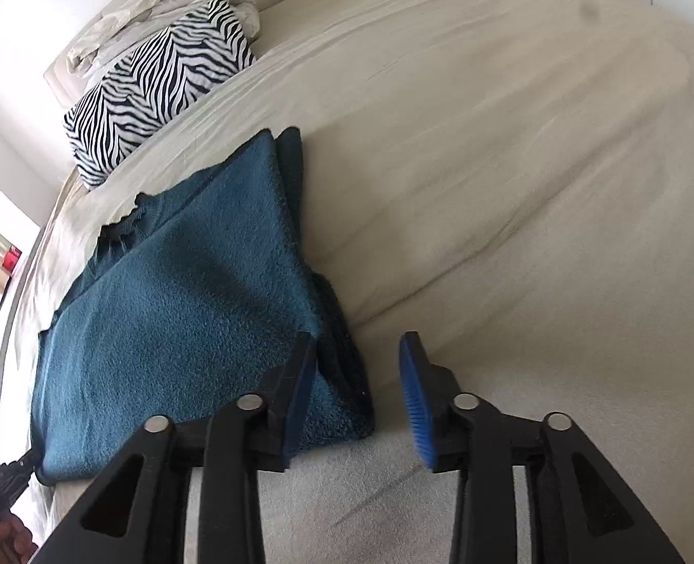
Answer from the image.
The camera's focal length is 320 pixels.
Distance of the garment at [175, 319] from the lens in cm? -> 19.8 centimeters, roughly.
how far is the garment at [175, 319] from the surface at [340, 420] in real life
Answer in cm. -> Somewhere around 13.7 centimeters.
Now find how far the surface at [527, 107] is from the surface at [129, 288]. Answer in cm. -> It's about 35.8 centimeters.
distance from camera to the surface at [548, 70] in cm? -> 19.0 centimeters.
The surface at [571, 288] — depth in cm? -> It's roughly 12.2 centimeters from the lens.
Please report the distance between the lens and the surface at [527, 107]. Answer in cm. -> Approximately 18.0 centimeters.
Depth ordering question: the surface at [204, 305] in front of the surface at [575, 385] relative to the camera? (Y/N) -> N
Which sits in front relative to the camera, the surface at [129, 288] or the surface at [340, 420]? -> The surface at [340, 420] is closer to the camera.
